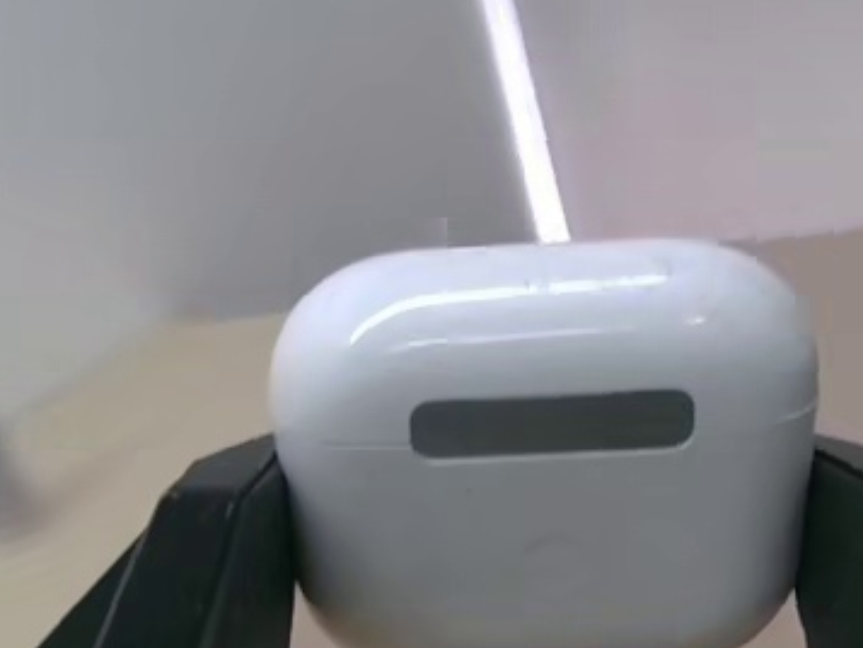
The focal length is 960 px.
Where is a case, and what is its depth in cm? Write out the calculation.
Pixel: (547, 453)
Opposite edges: (284, 467), (810, 447)
Apparent size = sqrt((810 - 284)^2 + (467 - 447)^2) = 526 px
Real size ≈ 4.8 cm
Depth = focal length * real size / apparent size = 960 * 4.8 / 526 = 8.8 cm
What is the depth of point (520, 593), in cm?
8.9
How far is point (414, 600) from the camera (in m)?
0.090
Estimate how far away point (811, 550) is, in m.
0.091
